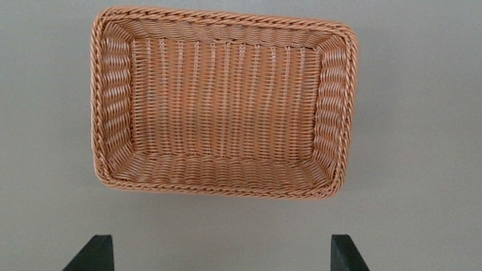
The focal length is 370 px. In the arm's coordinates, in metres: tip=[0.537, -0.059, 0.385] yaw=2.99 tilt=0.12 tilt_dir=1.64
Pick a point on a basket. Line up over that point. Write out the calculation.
Basket: pixel (225, 104)
Spot straight below the gripper: (232, 93)
Offset right in the picture ≈ -0.010 m
Offset up in the picture ≈ -0.016 m
Picture right, in the arm's axes = (cos(yaw), sin(yaw)) = (cos(2.99), sin(2.99)) = (-0.989, 0.151)
Picture up, in the arm's axes = (-sin(yaw), cos(yaw)) = (-0.151, -0.989)
Move = offset right × picture right + offset up × picture up = -0.010 × (-0.989, 0.151) + (-0.016) × (-0.151, -0.989) = (0.012, 0.014) m
Goal = tip + move = (0.537, -0.059) + (0.012, 0.014) = (0.549, -0.045) m
Distance to move = √(0.012² + 0.014²) = 0.018 m
Already lined up (within 0.02 m)? 0.018 < 0.02, so yes
